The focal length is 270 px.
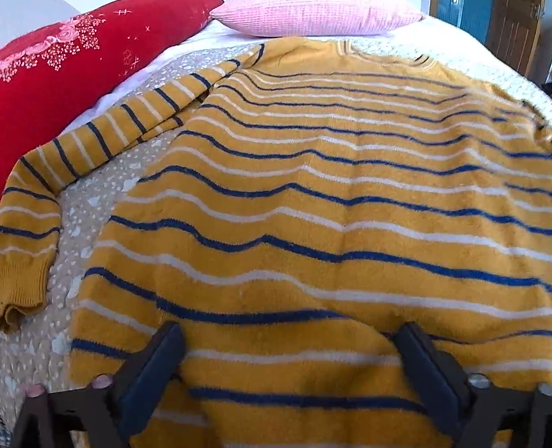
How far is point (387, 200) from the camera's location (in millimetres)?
143

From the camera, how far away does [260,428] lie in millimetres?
76

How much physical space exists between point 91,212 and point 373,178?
0.680 ft

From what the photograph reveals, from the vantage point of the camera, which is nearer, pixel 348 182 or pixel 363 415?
pixel 363 415

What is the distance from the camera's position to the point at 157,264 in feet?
0.410

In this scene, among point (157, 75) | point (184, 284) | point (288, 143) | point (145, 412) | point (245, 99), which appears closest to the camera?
point (145, 412)

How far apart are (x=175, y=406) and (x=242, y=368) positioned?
3.3cm

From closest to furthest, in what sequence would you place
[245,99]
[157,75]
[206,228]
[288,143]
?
[206,228] < [288,143] < [245,99] < [157,75]

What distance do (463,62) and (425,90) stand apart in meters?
0.310

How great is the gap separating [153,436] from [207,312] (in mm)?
60

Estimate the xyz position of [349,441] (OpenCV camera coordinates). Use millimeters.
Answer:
(25, 75, 70)

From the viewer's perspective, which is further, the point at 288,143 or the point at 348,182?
the point at 288,143

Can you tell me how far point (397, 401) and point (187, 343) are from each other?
0.085 meters

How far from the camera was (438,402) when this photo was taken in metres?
0.058

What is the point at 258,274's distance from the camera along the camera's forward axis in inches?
4.67

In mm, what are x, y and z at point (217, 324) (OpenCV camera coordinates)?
(-24, 41, 105)

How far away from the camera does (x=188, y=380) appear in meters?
0.090

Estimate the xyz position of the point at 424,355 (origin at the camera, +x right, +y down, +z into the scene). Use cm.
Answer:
(4.9, 4.3, 7.3)

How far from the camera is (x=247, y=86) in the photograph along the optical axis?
253 millimetres

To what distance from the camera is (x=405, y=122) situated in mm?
200

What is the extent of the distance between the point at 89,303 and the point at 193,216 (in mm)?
74

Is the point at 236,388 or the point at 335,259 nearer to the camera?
the point at 236,388

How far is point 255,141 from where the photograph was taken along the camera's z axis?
19.5cm
